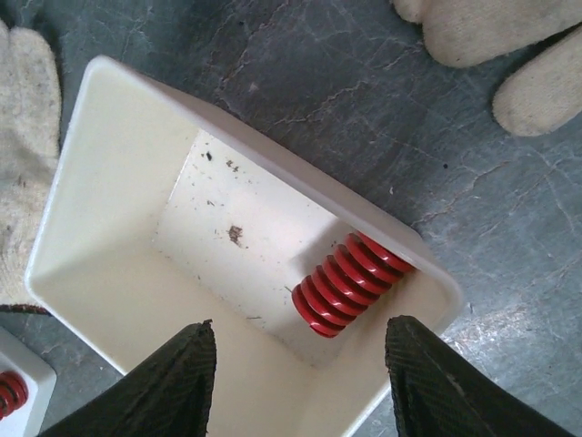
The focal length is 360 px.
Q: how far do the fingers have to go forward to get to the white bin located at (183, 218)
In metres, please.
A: roughly 0.11 m
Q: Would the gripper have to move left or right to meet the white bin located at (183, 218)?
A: left
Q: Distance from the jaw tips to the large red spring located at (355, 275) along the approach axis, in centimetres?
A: roughly 5 cm
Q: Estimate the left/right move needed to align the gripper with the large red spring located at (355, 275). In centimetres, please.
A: right 3 cm
